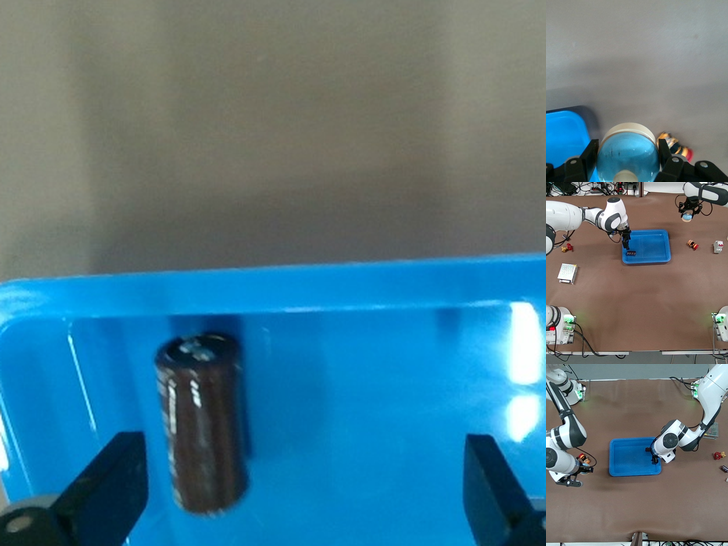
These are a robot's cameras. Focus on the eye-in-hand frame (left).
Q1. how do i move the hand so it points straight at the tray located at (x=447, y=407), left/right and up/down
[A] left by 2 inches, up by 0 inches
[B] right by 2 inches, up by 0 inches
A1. B

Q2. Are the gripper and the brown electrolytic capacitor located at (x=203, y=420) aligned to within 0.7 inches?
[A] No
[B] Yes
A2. A

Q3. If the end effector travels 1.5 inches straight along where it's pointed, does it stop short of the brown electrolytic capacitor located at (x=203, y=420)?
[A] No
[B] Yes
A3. A

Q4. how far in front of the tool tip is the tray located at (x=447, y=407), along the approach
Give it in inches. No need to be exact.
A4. 1 inch

